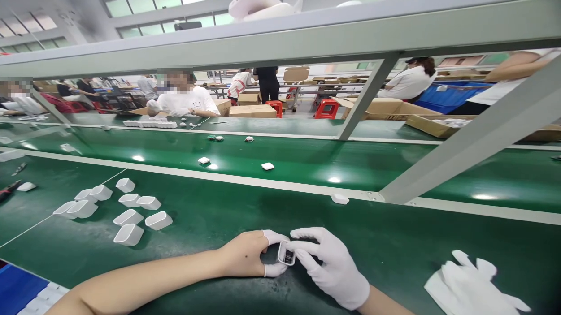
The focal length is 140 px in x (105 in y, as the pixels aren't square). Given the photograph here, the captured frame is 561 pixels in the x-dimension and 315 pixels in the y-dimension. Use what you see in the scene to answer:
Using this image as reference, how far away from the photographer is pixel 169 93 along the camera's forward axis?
921mm

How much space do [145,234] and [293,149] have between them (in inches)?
24.93

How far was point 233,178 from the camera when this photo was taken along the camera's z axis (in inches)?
17.99

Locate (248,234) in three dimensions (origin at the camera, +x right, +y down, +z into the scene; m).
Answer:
(-0.060, 0.194, 0.265)

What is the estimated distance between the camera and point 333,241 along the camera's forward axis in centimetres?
27.6

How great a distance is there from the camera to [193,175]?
1.461ft

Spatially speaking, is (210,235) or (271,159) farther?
(271,159)

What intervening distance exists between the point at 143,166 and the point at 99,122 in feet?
5.618

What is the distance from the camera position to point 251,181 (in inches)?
18.06

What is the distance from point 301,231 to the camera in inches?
10.97

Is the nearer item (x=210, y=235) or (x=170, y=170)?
(x=210, y=235)

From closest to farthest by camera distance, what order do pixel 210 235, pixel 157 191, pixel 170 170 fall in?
1. pixel 210 235
2. pixel 157 191
3. pixel 170 170

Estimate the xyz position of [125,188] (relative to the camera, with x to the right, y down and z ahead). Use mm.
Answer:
(-468, 128, 327)

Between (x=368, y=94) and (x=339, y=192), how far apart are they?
50.6 cm

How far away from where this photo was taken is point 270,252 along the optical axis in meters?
0.288

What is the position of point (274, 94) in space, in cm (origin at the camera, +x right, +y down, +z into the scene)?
(-14.0, -166.8, 294.1)

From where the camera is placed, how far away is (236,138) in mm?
748

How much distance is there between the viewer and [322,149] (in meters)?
0.719

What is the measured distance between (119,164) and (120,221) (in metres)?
0.393

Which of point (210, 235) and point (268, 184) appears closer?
point (210, 235)

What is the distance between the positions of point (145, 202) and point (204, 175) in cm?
19.3

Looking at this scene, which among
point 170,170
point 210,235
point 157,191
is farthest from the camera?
point 170,170

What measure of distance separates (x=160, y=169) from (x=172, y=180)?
0.108 meters
